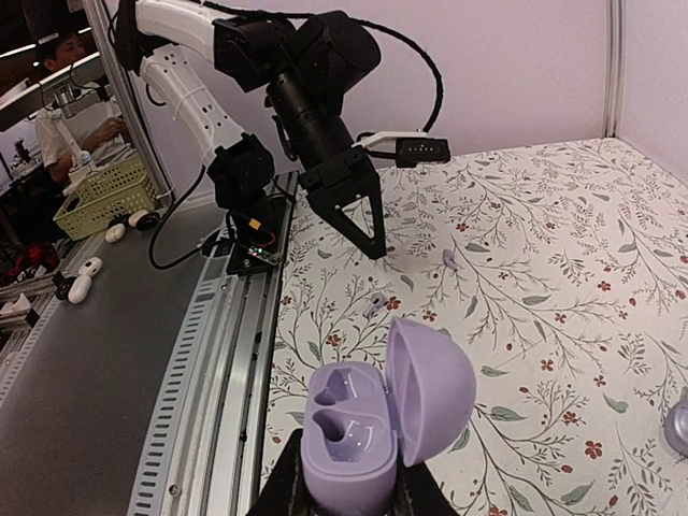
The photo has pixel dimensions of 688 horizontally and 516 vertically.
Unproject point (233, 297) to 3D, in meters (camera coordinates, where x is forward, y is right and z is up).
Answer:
(0.460, -0.144, -0.054)

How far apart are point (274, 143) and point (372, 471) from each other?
71.8cm

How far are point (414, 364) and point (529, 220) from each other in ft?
1.516

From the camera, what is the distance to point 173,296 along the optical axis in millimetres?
489

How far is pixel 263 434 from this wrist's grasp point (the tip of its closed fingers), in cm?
24.7

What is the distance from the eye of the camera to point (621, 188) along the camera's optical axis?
0.477 metres

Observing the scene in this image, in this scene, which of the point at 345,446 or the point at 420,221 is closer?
the point at 345,446

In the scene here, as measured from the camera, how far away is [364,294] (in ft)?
1.379

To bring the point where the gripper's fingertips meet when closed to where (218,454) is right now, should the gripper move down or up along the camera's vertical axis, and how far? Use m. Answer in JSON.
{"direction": "down", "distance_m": 0.129}

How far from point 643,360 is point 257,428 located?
37.4cm

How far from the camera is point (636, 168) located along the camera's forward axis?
0.514m

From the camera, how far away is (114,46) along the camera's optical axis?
412mm

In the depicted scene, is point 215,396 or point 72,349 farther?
point 72,349

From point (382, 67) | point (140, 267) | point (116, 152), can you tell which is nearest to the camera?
point (140, 267)

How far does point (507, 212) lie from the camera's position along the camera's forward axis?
489 millimetres

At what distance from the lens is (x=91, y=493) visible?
0.840 ft

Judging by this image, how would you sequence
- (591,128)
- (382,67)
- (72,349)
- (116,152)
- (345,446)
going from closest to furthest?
1. (345,446)
2. (72,349)
3. (382,67)
4. (591,128)
5. (116,152)

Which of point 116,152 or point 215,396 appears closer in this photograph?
point 215,396

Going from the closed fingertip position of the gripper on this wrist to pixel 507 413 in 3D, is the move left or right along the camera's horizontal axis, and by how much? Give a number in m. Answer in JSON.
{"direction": "right", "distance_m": 0.136}

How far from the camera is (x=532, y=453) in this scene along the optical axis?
0.771ft

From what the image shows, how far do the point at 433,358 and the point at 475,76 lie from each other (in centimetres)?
70.2

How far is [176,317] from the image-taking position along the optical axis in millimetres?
451

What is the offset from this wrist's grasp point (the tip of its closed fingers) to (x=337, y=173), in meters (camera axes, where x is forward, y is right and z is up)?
(0.218, -0.008, 0.123)

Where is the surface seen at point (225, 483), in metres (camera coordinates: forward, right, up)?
(0.264, -0.103, -0.197)

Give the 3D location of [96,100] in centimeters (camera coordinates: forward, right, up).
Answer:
(67.7, -58.8, 36.8)

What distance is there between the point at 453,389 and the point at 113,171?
1.011 meters

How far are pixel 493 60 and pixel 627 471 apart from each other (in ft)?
2.252
